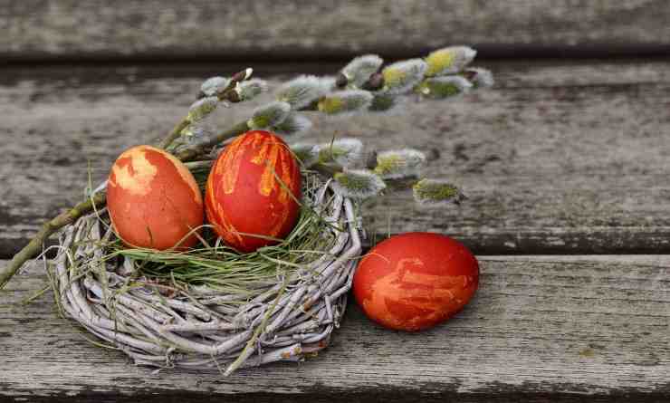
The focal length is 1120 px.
Input: is the red egg near (416, 281) further away than 20 centimeters from cam
Yes or no?
Output: Yes
Input: Depth reading at the woven twig nest near (207, 308)?
Output: 49.1 centimeters
Input: Determine the additional camera distance of the point at (102, 143) over the point at (568, 258).
Output: 11.4 centimeters
Input: What's the depth to the point at (601, 193)?
Output: 60.9 centimeters
Input: What's the depth of the point at (530, 339) in this frame?
Output: 51.5 centimeters
